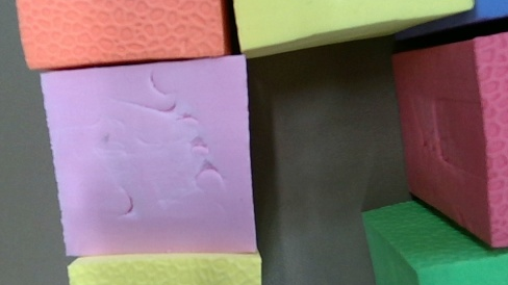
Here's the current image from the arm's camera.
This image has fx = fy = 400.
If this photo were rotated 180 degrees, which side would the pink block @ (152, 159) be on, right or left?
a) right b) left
a) right

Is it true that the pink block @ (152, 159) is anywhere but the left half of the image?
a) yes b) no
b) no

